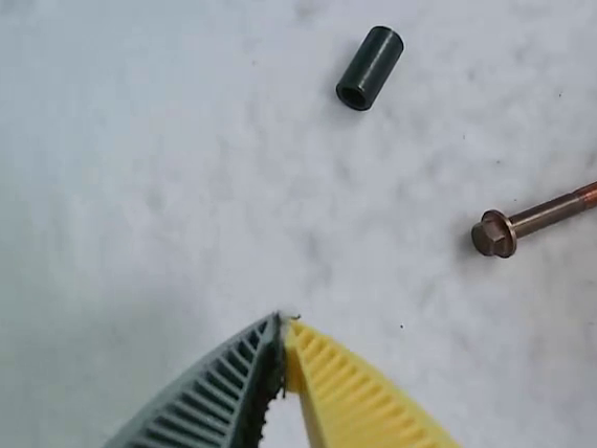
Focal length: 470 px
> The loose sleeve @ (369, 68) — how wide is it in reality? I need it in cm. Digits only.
1.6
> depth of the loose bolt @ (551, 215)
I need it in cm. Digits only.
17.8
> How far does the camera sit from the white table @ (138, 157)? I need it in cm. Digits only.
19.4
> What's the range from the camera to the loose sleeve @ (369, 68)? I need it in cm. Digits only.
19.0
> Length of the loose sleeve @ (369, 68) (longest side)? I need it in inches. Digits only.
1.4
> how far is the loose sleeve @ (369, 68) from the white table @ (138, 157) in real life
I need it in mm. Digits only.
100
